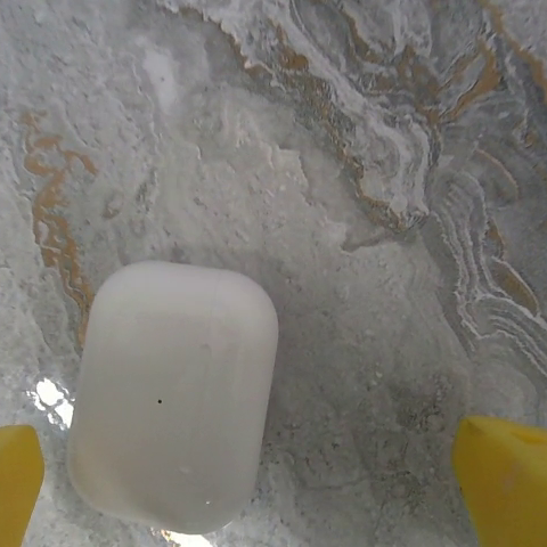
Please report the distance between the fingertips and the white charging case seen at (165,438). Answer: About 1.7 cm from the white charging case seen at (165,438).
